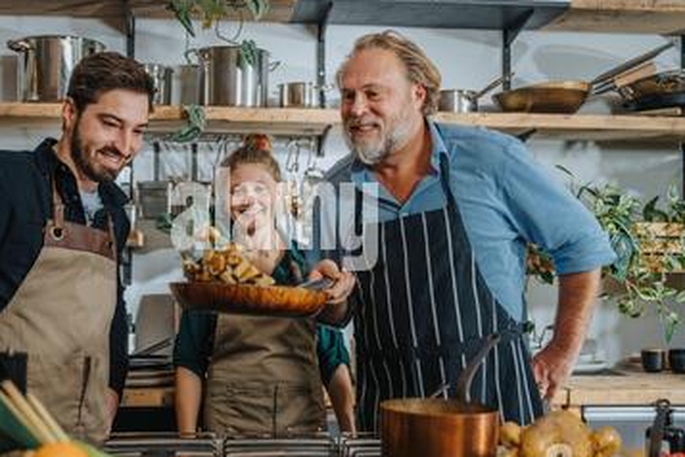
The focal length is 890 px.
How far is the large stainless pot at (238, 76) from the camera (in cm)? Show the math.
Endpoints: (199, 64), (272, 64)
Actual size: about 22.4 cm
Size in the image = 272 - 199 = 73 px
Depth = focal length * actual size / size in the image = 890 * 22.4 / 73 = 273.1 cm
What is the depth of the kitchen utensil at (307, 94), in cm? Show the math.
Endpoints: (278, 91), (330, 92)
Actual size: about 16.4 cm
Size in the image = sqrt((330 - 278)^2 + (92 - 91)^2) = 52 px
Depth = focal length * actual size / size in the image = 890 * 16.4 / 52 = 280.7 cm
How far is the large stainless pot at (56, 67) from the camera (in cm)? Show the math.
Endpoints: (7, 48), (105, 48)
Actual size: about 29.4 cm
Size in the image = 105 - 7 = 98 px
Depth = focal length * actual size / size in the image = 890 * 29.4 / 98 = 267.0 cm
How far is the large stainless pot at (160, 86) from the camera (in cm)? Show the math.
Endpoints: (157, 63), (157, 105)
Actual size: about 13.3 cm
Size in the image = 105 - 63 = 42 px
Depth = focal length * actual size / size in the image = 890 * 13.3 / 42 = 281.8 cm
